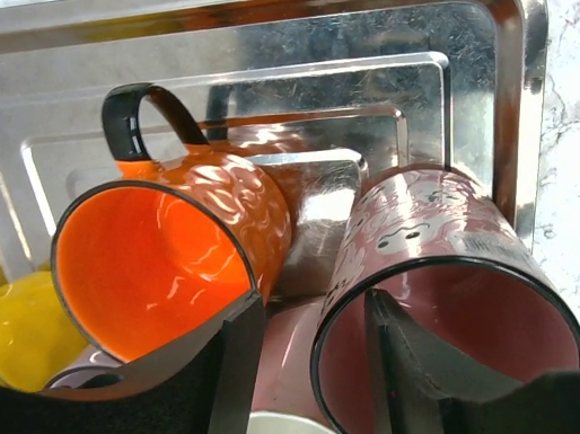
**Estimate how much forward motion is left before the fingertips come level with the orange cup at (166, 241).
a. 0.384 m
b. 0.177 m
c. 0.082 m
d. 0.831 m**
c

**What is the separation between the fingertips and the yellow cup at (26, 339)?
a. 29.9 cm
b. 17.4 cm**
b

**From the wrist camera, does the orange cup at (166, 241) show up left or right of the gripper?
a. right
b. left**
b

